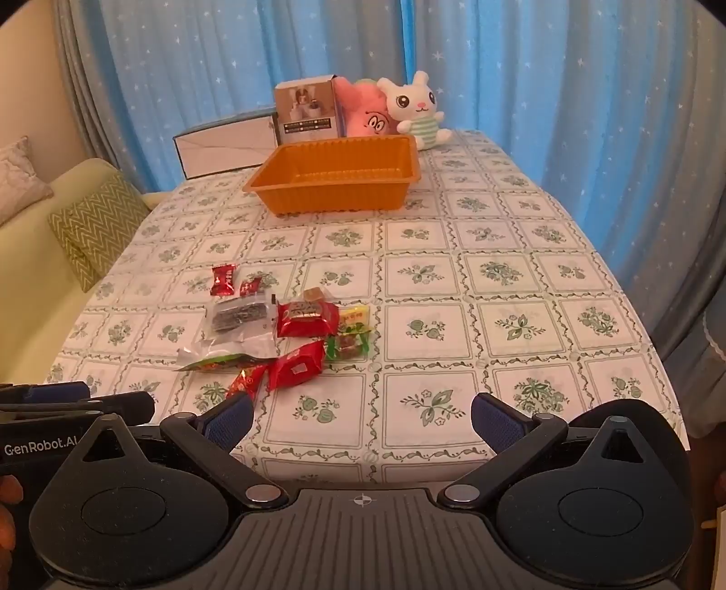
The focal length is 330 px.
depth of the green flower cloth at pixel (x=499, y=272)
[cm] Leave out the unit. 39
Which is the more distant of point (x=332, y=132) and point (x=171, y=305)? point (x=332, y=132)
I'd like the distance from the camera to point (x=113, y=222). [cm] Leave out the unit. 106
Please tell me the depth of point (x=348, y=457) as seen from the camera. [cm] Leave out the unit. 26
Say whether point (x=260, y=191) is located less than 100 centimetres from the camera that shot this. yep
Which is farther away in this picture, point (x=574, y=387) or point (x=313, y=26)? point (x=313, y=26)
